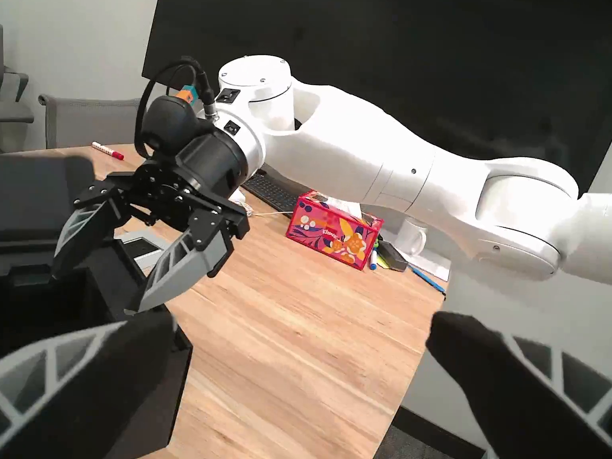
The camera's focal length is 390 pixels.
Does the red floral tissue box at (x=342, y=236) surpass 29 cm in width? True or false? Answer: False.
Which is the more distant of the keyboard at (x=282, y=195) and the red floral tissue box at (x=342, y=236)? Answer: keyboard
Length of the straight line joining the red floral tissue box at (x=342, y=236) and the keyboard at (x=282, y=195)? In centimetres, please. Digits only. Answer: 39.7
